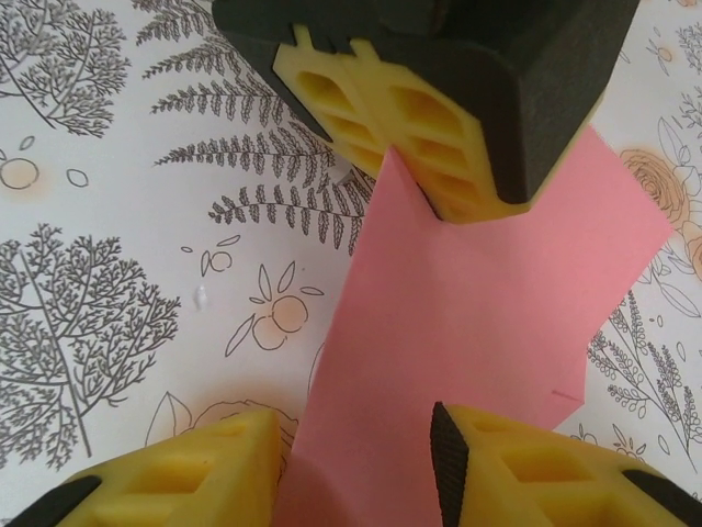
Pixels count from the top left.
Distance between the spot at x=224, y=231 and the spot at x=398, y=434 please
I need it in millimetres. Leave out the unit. 75
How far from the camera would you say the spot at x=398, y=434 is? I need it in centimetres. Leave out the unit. 11.2
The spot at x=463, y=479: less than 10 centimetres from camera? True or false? True.
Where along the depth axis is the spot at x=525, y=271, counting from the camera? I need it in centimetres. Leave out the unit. 13.9
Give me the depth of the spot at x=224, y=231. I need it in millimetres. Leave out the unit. 125
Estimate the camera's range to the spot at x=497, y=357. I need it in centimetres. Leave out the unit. 13.0
